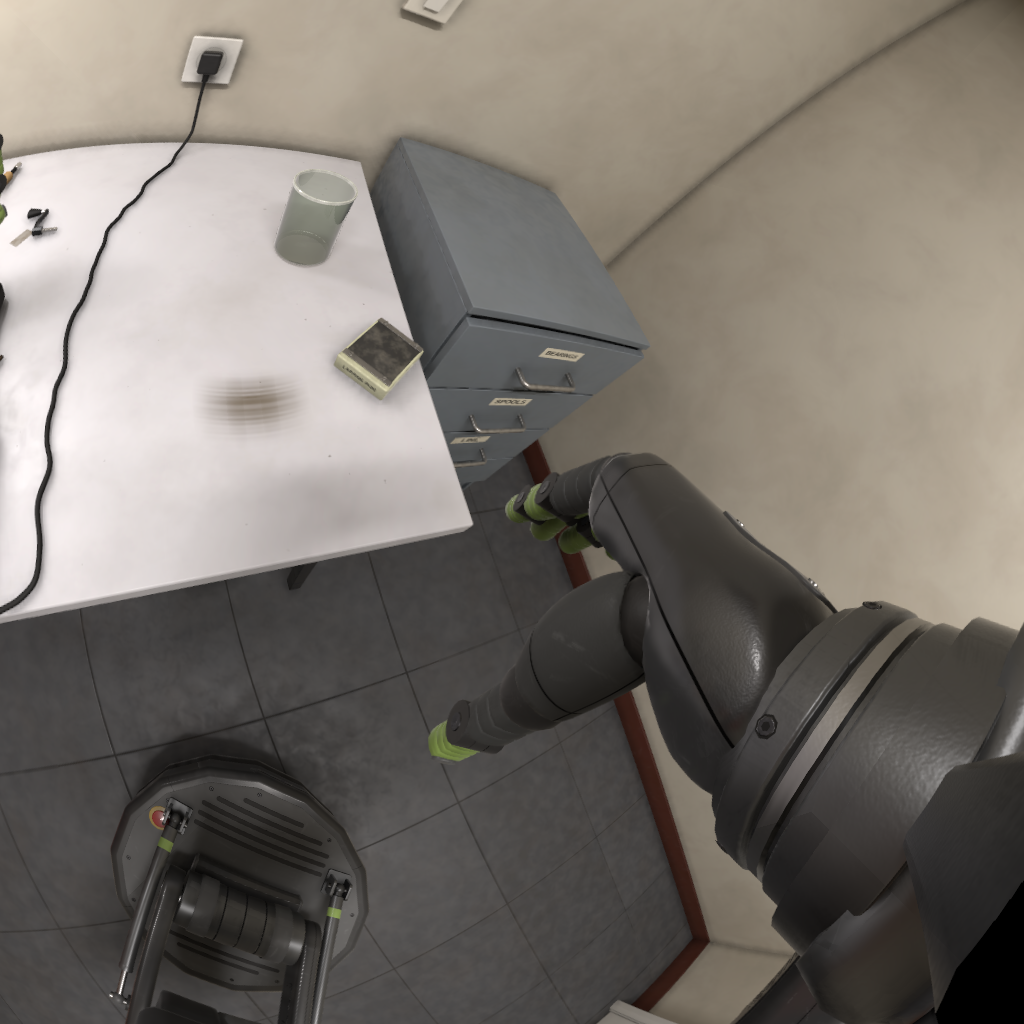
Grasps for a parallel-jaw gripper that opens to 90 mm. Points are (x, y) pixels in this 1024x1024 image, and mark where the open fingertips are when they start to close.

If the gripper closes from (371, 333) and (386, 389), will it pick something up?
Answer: No

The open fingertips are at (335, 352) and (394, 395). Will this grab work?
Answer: Yes

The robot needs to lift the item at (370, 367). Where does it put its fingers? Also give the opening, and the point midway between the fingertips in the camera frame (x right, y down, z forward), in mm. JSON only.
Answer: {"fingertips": [[349, 339], [407, 383]], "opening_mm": 90, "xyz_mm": [-159, -179, 490]}

